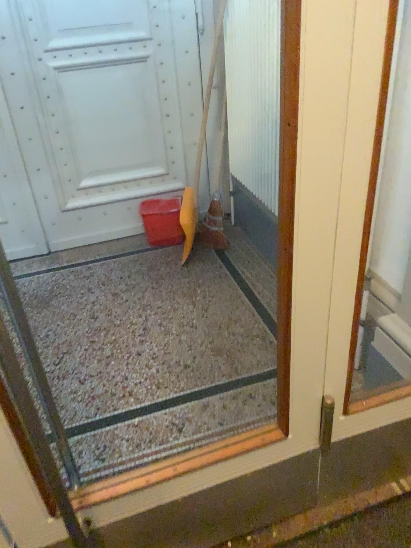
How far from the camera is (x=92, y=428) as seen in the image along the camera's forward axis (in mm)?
1839

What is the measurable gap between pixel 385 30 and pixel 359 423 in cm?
101

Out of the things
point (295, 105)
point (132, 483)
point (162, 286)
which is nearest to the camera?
point (295, 105)

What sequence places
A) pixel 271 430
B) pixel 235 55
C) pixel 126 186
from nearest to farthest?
pixel 271 430 → pixel 235 55 → pixel 126 186

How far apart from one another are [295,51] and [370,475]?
1342 millimetres

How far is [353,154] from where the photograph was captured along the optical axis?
2.86 ft

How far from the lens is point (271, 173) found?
2.54 m

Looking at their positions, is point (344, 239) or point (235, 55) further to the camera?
point (235, 55)

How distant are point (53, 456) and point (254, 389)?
939 mm

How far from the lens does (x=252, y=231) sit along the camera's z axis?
2988 mm

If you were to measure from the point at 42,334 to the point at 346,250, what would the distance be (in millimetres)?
1848

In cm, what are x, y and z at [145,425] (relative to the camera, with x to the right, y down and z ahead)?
(-24, 64, 183)

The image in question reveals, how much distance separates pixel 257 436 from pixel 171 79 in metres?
2.40

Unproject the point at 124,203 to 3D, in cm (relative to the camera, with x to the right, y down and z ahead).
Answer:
(-56, -45, 317)

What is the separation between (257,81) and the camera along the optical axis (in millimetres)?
2383

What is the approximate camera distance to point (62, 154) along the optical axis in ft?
9.02

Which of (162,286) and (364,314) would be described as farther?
(162,286)

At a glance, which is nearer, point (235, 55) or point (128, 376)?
point (128, 376)

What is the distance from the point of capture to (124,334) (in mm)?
2359

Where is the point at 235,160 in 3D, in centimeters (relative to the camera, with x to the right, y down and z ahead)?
(20, -68, 289)

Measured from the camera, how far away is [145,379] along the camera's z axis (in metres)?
2.07

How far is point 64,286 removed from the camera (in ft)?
9.19

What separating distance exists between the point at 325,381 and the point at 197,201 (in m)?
2.34
